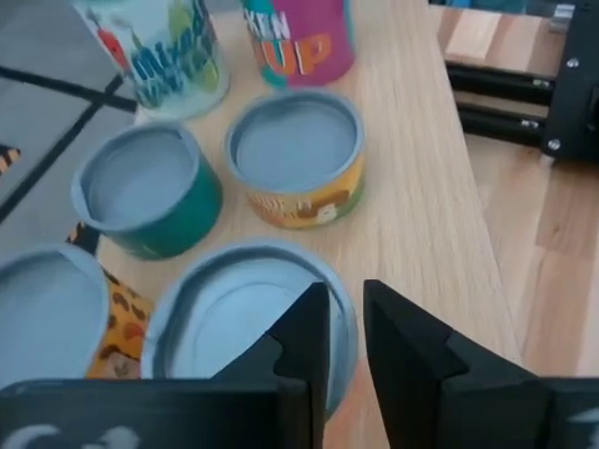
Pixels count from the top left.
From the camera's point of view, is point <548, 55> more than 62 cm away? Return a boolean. False
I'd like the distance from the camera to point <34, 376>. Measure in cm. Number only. 13.2
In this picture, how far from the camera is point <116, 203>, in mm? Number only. 192
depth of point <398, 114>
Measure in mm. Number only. 219
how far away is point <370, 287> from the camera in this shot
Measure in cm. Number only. 10.1
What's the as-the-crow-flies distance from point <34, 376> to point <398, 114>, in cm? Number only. 19.9
